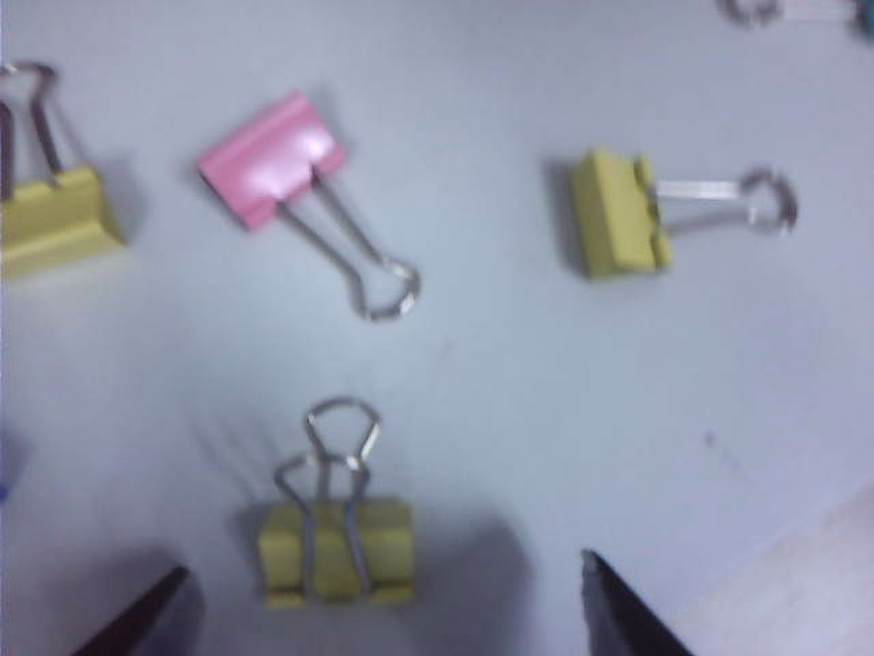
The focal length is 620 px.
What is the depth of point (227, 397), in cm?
11.4
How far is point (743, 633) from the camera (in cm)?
11.3
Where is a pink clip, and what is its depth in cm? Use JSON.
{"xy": [260, 170], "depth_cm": 11.8}
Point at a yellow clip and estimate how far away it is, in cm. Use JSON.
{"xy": [623, 238], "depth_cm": 12.1}
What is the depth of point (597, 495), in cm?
11.5
